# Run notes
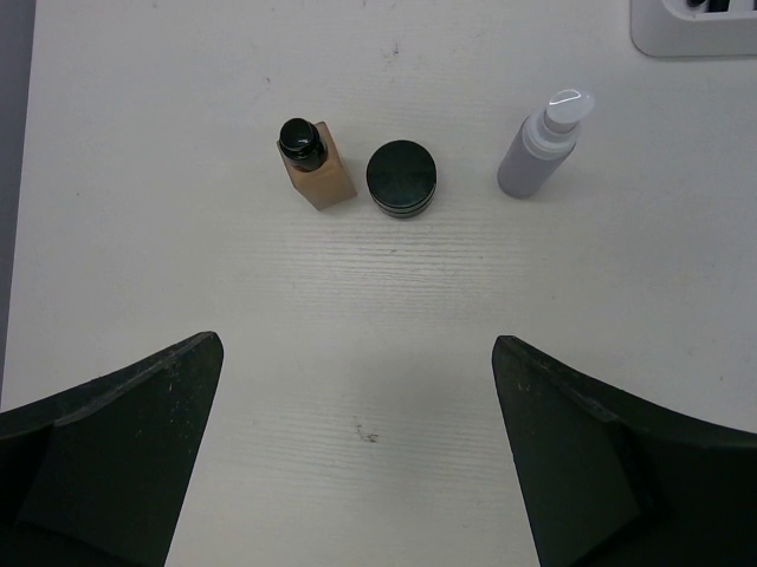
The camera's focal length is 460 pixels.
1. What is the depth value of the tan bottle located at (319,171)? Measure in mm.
Around 262mm.
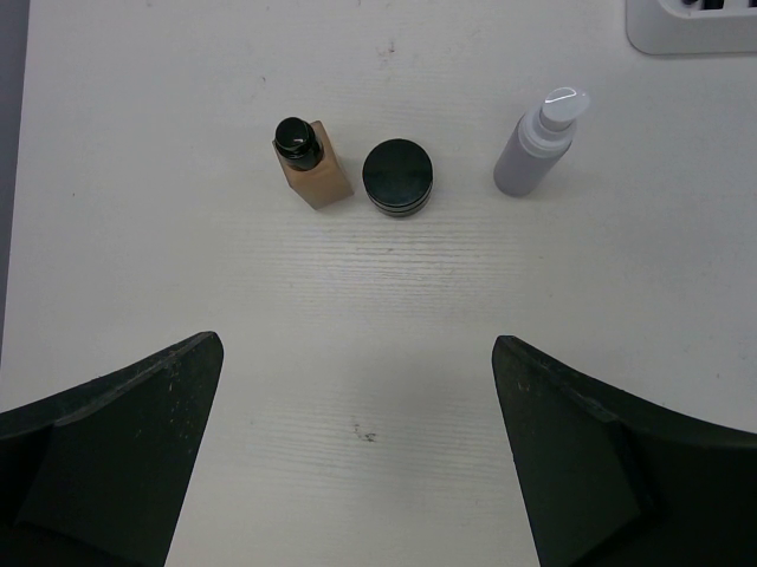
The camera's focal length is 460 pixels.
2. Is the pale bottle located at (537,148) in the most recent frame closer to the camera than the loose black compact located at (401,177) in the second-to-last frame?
Yes.
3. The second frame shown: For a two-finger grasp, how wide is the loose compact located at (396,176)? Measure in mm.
Around 44mm.
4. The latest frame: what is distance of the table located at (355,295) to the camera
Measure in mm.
Around 322mm.
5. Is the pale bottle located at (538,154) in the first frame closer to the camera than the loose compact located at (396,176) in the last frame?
Yes.
